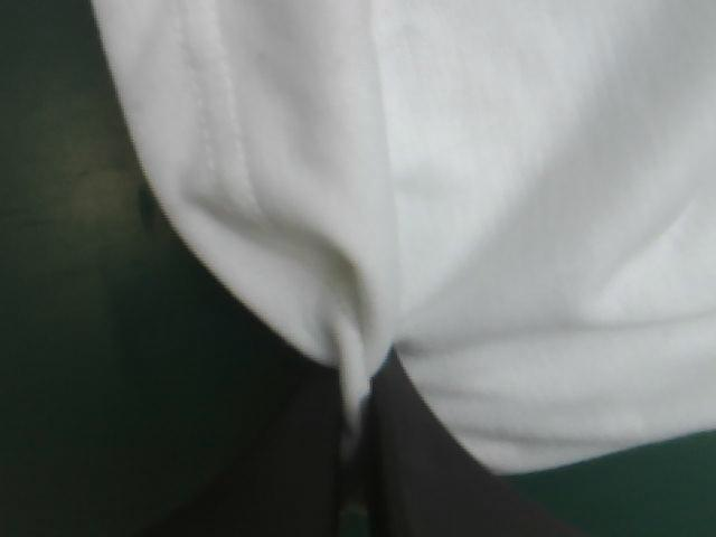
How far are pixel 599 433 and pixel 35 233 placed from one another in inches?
4.97

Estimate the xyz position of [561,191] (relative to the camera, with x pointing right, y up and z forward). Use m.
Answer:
(0.044, 0.011, 0.119)

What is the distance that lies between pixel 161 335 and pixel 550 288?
0.082 metres

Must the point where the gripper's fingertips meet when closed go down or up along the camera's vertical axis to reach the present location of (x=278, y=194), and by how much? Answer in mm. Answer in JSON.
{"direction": "up", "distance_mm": 40}

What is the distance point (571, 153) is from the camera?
118 mm

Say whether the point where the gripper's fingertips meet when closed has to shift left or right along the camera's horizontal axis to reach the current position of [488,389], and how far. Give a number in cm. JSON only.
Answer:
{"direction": "right", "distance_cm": 2.8}

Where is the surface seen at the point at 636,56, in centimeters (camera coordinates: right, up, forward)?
(5.9, 3.8, 11.6)

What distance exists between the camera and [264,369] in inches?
4.63

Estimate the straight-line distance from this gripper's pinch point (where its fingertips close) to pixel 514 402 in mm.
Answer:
33

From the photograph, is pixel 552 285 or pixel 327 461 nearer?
pixel 327 461

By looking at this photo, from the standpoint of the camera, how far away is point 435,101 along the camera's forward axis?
111 mm

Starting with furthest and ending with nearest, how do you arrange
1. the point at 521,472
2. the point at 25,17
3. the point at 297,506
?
the point at 521,472 → the point at 25,17 → the point at 297,506

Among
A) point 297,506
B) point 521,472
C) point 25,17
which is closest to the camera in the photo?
point 297,506

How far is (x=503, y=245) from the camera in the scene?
0.117 meters

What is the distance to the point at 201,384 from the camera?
118 mm

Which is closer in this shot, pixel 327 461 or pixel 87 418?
pixel 327 461

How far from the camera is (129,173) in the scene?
10.4 centimetres

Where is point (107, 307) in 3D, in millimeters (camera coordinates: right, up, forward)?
(-50, -13, 113)

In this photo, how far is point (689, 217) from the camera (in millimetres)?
124

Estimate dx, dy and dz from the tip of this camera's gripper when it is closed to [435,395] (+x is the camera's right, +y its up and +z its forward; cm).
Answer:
(1.6, -0.2, 0.1)

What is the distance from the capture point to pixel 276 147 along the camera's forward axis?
10.3 cm

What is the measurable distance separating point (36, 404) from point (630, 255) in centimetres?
13.2

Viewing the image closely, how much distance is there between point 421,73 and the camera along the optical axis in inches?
4.30

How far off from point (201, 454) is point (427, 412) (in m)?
0.060

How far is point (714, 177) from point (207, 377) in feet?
0.386

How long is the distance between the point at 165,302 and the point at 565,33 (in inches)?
3.87

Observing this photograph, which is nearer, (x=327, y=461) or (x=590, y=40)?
(x=327, y=461)
